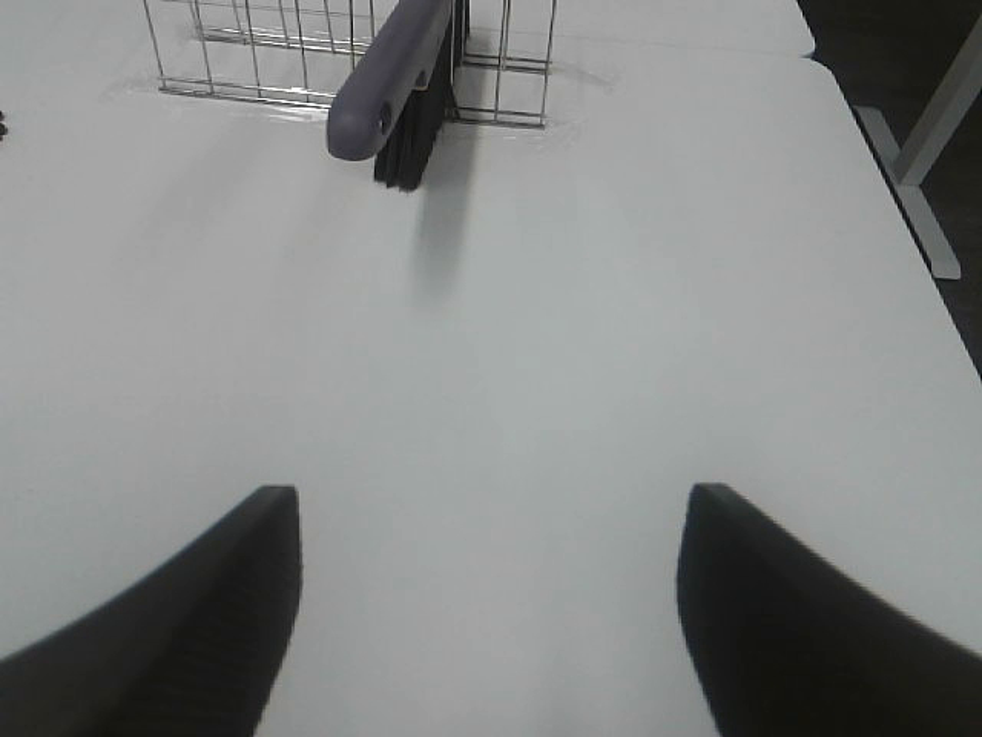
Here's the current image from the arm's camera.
forward gripper travel left to the brush handle located at (396, 62) = 33.9cm
the brush handle located at (396, 62) lateral side relative to the gripper = left
in-hand camera vertical offset from the gripper axis to the brush handle located at (396, 62) = 6.5cm up
